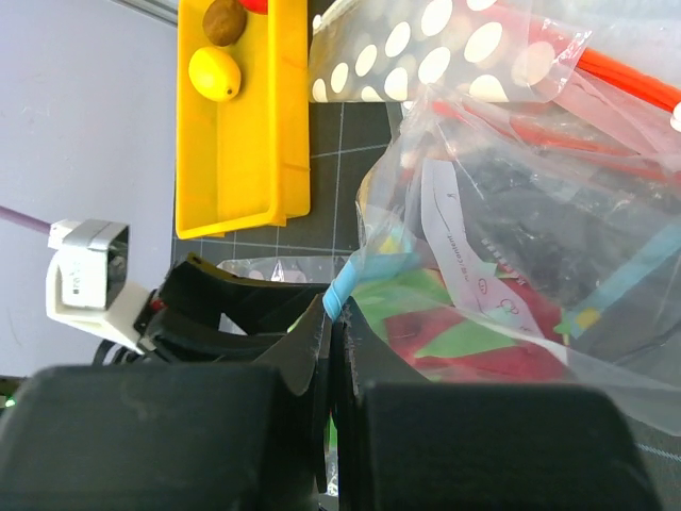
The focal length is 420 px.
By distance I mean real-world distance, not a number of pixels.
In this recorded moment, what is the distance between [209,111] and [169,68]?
237 mm

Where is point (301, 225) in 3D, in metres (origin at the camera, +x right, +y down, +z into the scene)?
(-0.048, -0.036, 0.499)

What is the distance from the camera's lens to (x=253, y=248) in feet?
1.871

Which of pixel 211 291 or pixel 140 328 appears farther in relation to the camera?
pixel 211 291

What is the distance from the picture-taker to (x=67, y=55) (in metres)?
0.673

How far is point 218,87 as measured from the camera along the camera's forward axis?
57.2 centimetres

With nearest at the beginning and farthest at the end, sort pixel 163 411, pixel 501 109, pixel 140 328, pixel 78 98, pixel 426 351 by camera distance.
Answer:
pixel 163 411 → pixel 426 351 → pixel 140 328 → pixel 501 109 → pixel 78 98

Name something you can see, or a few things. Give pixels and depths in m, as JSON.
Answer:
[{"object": "zipper strip", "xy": [343, 293], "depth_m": 0.131}]

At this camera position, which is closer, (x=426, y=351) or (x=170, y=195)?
(x=426, y=351)

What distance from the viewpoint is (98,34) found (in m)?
0.700

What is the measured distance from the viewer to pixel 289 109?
45.9 cm

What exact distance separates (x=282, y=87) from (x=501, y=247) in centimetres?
30.0

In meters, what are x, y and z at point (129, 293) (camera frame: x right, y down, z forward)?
(-0.125, 0.022, 0.243)

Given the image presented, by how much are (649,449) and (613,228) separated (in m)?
0.139

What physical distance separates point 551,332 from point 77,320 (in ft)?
0.921

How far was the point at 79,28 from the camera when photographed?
0.680m

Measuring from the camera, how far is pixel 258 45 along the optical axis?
0.571 metres

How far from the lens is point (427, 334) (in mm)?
170
